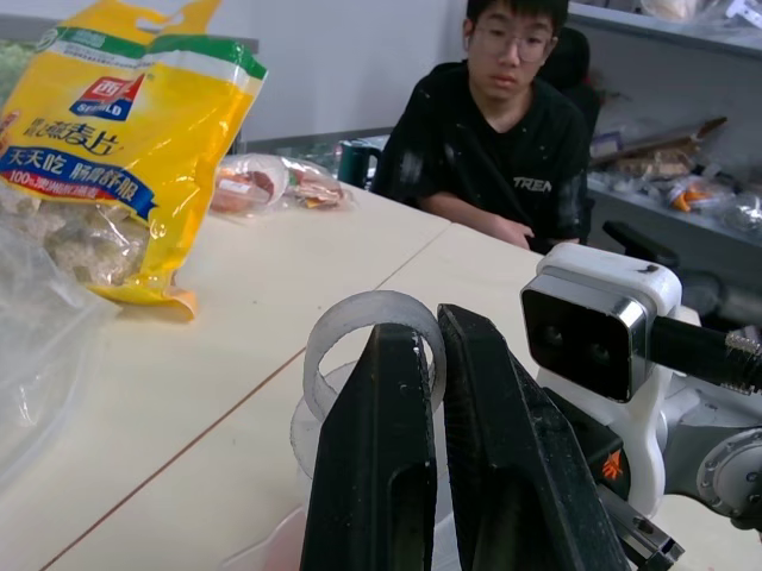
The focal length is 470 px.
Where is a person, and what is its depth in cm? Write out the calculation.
Pixel: (512, 132)
Endpoints: (397, 123), (587, 127)
Size in the image = √((587 - 397)² + (127 - 123)²) = 190 px
True size ≈ 41.0 cm
Depth = focal length · true size / size in the image = 470 · 41.0 / 190 = 101.4 cm
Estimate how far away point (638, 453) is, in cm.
16.7
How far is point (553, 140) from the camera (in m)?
0.98
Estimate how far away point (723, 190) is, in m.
1.35
